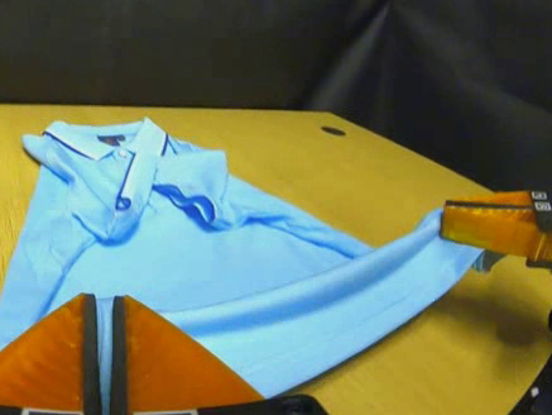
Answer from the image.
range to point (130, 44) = 57.4cm
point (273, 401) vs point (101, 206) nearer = Point (273, 401)
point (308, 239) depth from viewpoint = 36.9cm
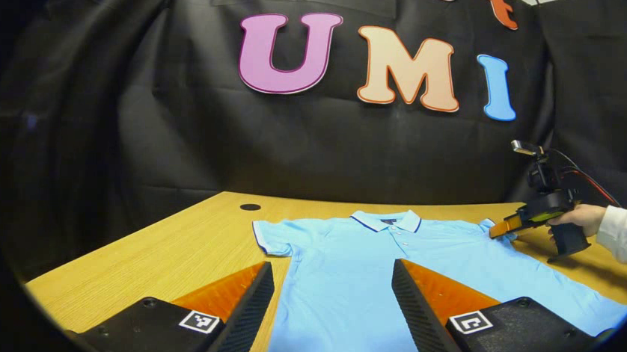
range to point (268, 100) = 64.4cm
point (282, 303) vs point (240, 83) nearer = Point (282, 303)
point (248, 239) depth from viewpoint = 38.8cm
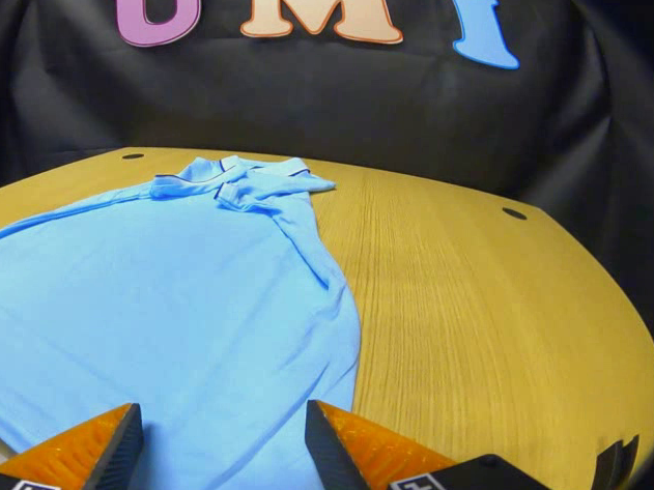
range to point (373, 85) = 67.4cm
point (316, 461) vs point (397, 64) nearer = Point (316, 461)
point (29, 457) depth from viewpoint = 5.2cm
